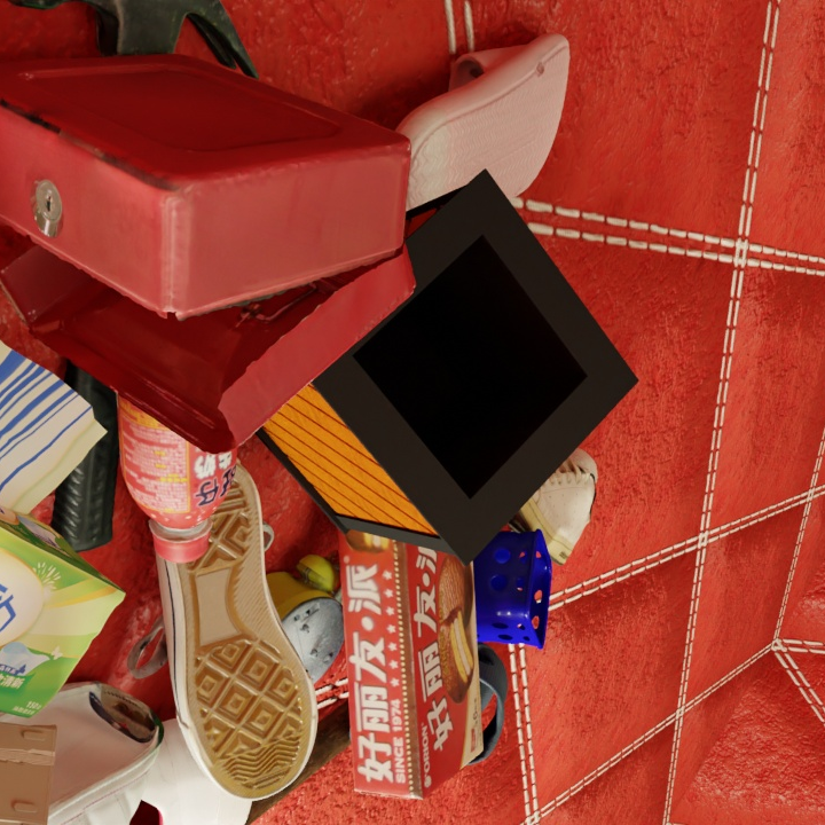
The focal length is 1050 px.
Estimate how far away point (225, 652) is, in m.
0.637
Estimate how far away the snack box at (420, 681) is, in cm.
80.5
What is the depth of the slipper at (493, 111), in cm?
69.8
